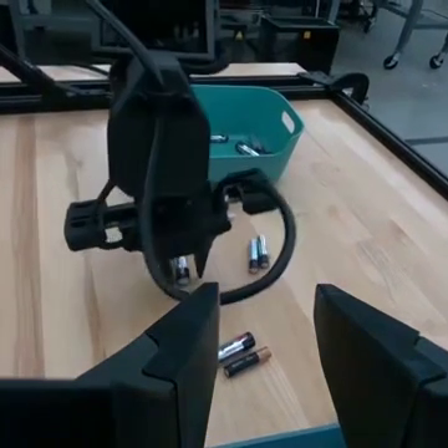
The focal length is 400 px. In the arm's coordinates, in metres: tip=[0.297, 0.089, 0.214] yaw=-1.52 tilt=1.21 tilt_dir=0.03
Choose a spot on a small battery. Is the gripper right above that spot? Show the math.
Small battery: at (252, 244)
Going straight down, the gripper lands: below the picture
Offset right in the picture ≈ 0.023 m
Offset up in the picture ≈ 0.251 m
Picture right, in the arm's axes = (cos(yaw), sin(yaw)) = (cos(-1.52), sin(-1.52)) = (0.051, -0.999)
Picture up, in the arm's axes = (-sin(yaw), cos(yaw)) = (0.999, 0.051)
Move = offset right * picture right + offset up * picture up = 0.023 * (0.051, -0.999) + 0.251 * (0.999, 0.051) = (0.252, -0.010) m
New position = tip + move = (0.297, 0.089) + (0.252, -0.010) = (0.549, 0.079) m
Distance to move = sqrt(0.252^2 + (-0.010)^2) = 0.252 m
Lined up (within 0.02 m)? 0.252 >= 0.02, so no
